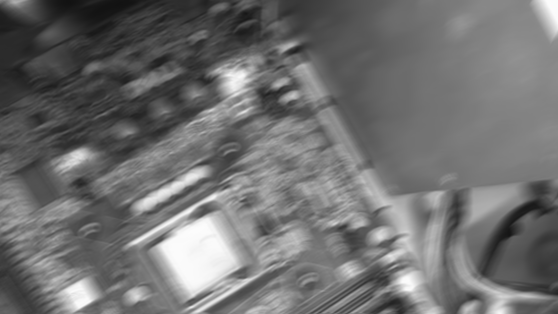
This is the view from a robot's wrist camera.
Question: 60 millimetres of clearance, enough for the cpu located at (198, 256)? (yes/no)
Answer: yes

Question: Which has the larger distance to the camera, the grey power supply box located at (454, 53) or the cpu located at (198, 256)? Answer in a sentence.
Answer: Of the grey power supply box located at (454, 53) and the cpu located at (198, 256), the more distant from the viewpoint is the cpu.

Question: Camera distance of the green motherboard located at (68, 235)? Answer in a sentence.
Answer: The distance between the lens and the green motherboard located at (68, 235) is 207 millimetres.

